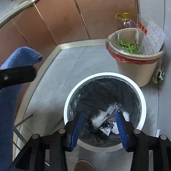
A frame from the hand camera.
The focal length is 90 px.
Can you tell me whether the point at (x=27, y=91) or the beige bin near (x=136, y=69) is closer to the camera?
The beige bin near (x=136, y=69).
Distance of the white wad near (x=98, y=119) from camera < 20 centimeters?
No.
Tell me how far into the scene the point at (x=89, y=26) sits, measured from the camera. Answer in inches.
Approximately 27.3 inches.
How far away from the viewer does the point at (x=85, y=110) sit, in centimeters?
Approximately 34.4 centimeters.
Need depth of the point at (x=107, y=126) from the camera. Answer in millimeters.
Approximately 361 millimeters.
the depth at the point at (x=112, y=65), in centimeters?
Approximately 66.5 centimeters.
